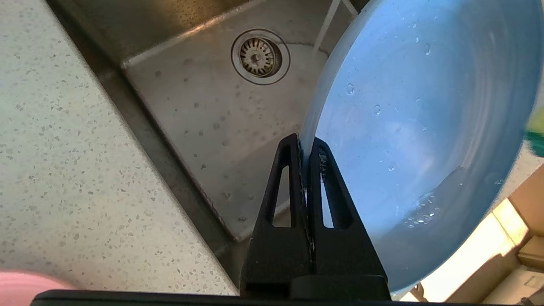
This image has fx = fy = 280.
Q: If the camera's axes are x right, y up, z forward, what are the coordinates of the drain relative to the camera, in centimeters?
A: (-2.5, 20.9, 54.6)
